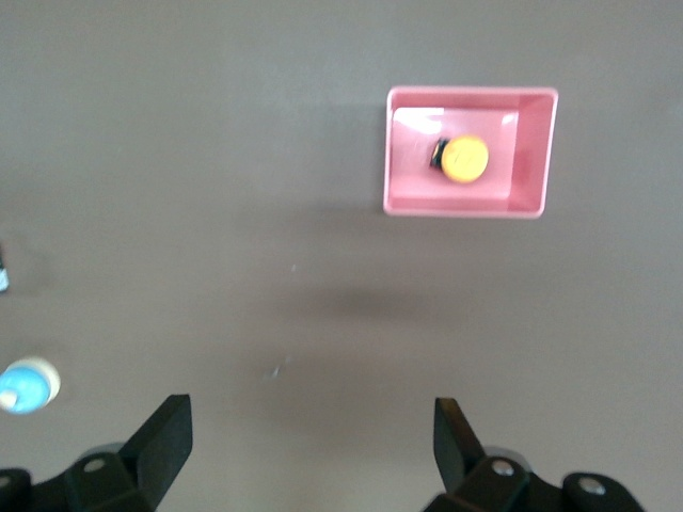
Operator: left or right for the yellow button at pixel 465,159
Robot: It's right for the yellow button at pixel 465,159.
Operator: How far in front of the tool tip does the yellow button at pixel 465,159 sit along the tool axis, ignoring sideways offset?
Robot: Looks like 7.9in.
